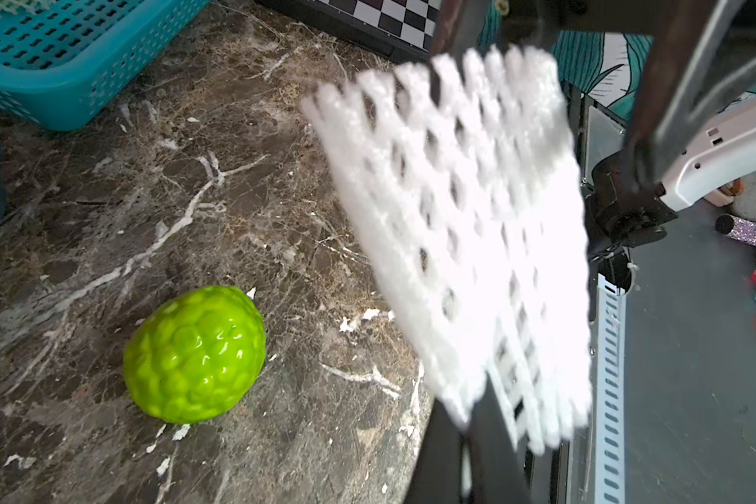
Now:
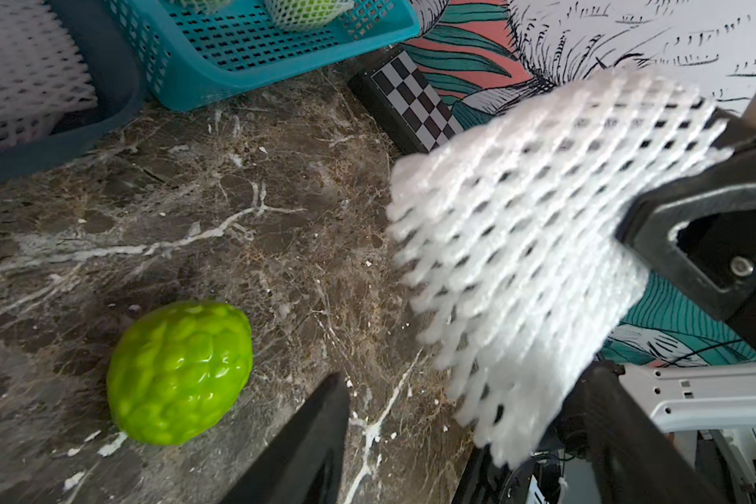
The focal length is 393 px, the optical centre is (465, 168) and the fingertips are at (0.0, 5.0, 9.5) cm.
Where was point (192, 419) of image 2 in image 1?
[220, 392]
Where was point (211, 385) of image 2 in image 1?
[219, 362]
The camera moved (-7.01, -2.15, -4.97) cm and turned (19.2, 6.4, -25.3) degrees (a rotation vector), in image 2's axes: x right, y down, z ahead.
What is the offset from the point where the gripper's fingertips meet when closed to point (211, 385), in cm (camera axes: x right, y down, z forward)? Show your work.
Match in image 1: (219, 362)
Lens distortion: small
Corrected for the turn = (219, 362) rotated by (-19.2, -6.4, 25.3) degrees = (-27, 399)
Shift in x = -27 - 211 = -238 px
Pixels from centre = -27 - 465 = -492 px
Depth = (focal length * move right - pixels from centre * move ahead) / shift = (393 * (-7.01) - (-492) * (-4.97)) / (-238) = (-2754.93 - 2445.24) / (-238) = -5200.17 / (-238) = 21.8 cm
Right of the camera: about -14.1 cm
Down from the camera: about 11.3 cm
From the fingertips = (right, down, depth) - fingertips = (-14.1, 11.3, 21.8) - (0.0, 5.0, 9.5) = (-14.1, 6.3, 12.3) cm
Between the fingers? no
